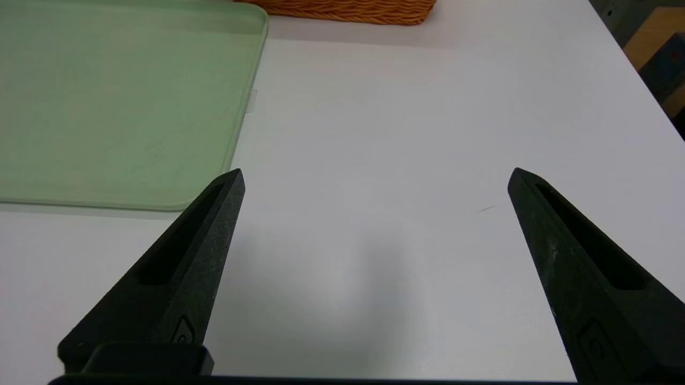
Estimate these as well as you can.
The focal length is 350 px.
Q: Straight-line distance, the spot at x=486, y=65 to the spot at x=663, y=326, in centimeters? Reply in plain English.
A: The segment joining the spot at x=486, y=65 and the spot at x=663, y=326 has a length of 35.2 centimeters.
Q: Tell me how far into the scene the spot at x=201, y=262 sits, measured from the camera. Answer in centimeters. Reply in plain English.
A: The spot at x=201, y=262 appears at a camera distance of 8.4 centimeters.
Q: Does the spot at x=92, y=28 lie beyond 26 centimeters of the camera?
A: Yes
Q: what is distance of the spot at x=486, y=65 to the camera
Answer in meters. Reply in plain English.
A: In camera coordinates, the spot at x=486, y=65 has a depth of 0.363 meters.
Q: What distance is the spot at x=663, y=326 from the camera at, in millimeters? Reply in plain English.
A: Looking through the camera, the spot at x=663, y=326 is about 64 millimeters away.
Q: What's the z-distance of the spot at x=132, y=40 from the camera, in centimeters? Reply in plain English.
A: The camera is separated from the spot at x=132, y=40 by 35.6 centimeters.
